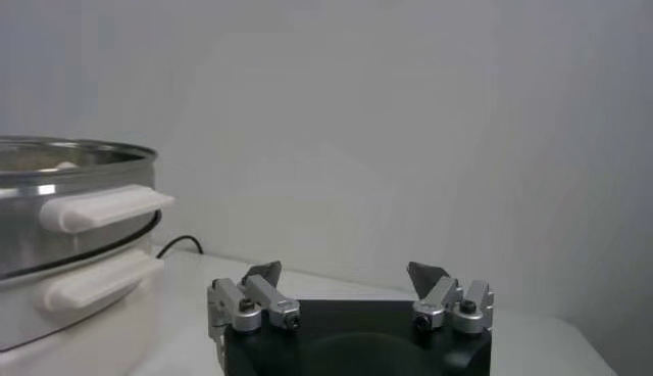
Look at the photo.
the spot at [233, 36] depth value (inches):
22.3
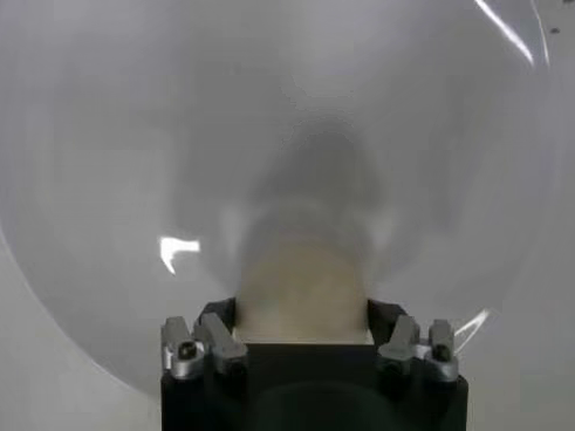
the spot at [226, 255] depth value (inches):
9.5
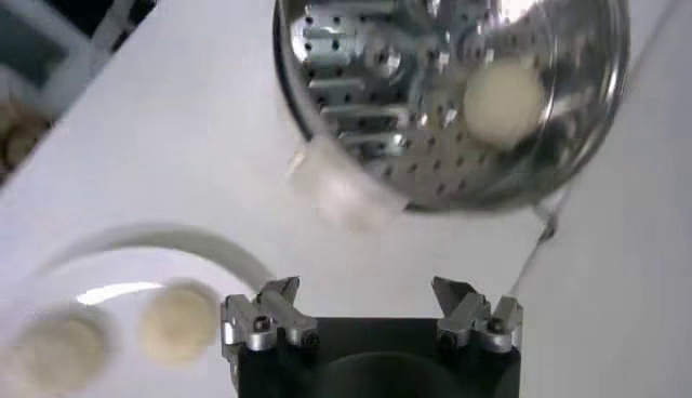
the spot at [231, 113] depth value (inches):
17.0
